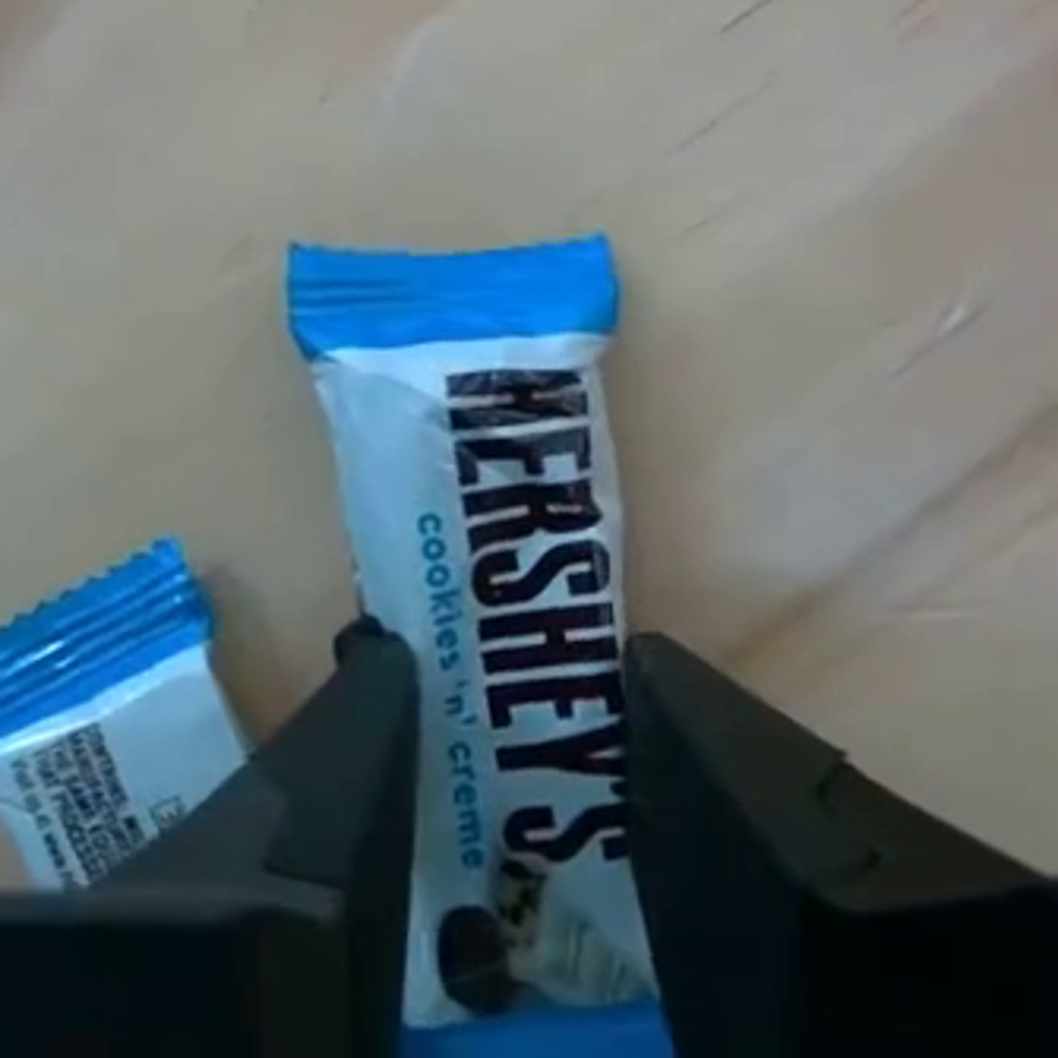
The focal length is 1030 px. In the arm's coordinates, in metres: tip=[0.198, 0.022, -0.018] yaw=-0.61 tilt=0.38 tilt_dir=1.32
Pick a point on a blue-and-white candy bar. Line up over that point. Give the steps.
Blue-and-white candy bar: pixel (468, 424)
Going straight down, the gripper lands at: (511, 677)
Offset right in the image ≈ -0.003 m
Offset up in the image ≈ 0.026 m
Image right, in the arm's axes = (cos(yaw), sin(yaw)) = (cos(-0.61), sin(-0.61)) = (0.820, -0.573)
Image up, in the arm's axes = (-sin(yaw), cos(yaw)) = (0.573, 0.820)
Move = offset right · image right + offset up · image up = -0.003 · (0.820, -0.573) + 0.026 · (0.573, 0.820) = (0.012, 0.023) m
Goal = tip + move = (0.198, 0.022) + (0.012, 0.023) = (0.210, 0.045) m
Distance to move = √(0.012² + 0.023²) = 0.026 m
Lined up before the move (within 0.02 m)? 0.026 ≥ 0.02, so no
